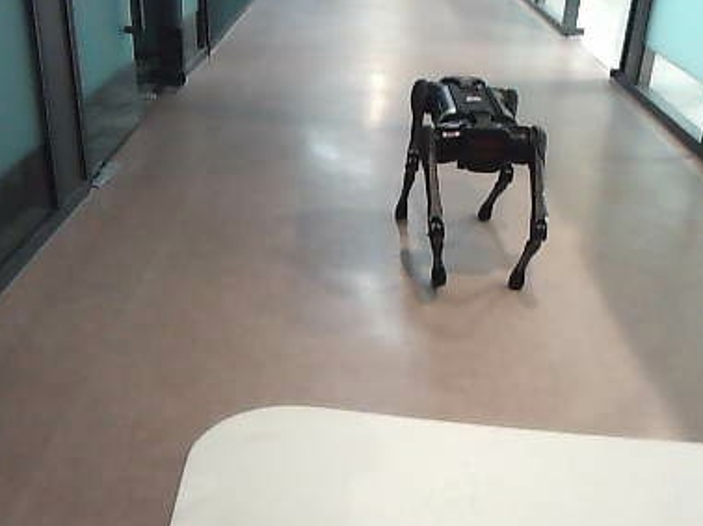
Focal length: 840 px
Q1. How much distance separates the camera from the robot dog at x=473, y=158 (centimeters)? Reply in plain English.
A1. From the lens, the robot dog at x=473, y=158 is about 208 cm away.

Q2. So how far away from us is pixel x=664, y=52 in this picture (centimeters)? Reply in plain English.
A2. In camera coordinates, pixel x=664, y=52 has a depth of 374 cm.

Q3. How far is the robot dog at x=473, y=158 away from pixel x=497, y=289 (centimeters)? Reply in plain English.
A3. Pixel x=497, y=289 lies at a distance from the robot dog at x=473, y=158 of about 35 cm.

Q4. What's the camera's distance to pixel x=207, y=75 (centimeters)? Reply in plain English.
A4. The z-distance from the camera to pixel x=207, y=75 is 399 cm.

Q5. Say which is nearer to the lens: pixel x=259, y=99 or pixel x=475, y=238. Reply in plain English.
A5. Of pixel x=259, y=99 and pixel x=475, y=238, the one in front from the camera's view is pixel x=475, y=238.

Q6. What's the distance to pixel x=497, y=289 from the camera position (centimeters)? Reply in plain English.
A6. The estimated depth of pixel x=497, y=289 from the camera is 217 cm.

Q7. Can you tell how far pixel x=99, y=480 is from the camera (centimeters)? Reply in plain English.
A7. From the lens, pixel x=99, y=480 is about 147 cm away.

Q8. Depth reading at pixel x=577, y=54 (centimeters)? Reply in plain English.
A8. The distance from the camera to pixel x=577, y=54 is 473 cm.

